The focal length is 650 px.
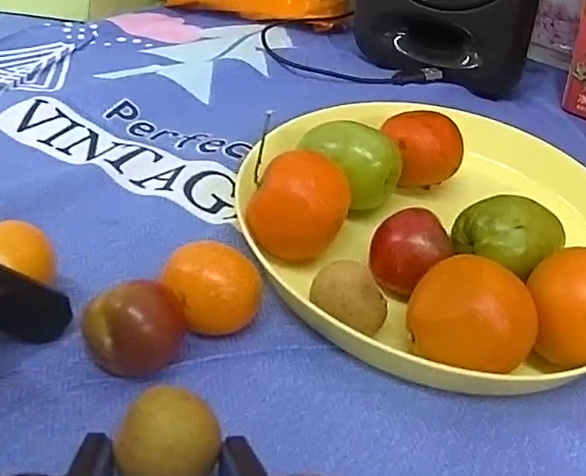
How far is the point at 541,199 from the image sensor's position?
0.310m

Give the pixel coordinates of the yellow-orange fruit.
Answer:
[13, 250]

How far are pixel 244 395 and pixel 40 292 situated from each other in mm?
70

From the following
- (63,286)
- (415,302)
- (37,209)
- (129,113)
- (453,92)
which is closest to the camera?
(415,302)

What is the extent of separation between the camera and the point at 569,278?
0.688 ft

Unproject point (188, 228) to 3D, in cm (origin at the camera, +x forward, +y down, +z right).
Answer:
(26.8, -0.4, -4.2)

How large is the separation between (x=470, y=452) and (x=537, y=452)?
23 millimetres

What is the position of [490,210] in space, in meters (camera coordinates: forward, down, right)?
(0.243, -0.011, 0.075)

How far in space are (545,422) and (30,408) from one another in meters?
0.162

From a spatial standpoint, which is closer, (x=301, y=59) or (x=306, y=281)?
(x=306, y=281)

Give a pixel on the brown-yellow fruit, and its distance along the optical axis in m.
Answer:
(164, 441), 0.129 m

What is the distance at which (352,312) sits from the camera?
216 millimetres

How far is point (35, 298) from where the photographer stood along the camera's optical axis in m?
0.188

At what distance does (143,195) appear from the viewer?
28.5cm

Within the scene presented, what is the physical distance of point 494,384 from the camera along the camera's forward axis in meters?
0.197

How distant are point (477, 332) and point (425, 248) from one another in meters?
0.045

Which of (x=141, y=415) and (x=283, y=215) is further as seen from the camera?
(x=283, y=215)

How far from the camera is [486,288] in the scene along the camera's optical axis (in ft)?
0.653

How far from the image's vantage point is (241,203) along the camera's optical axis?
258mm
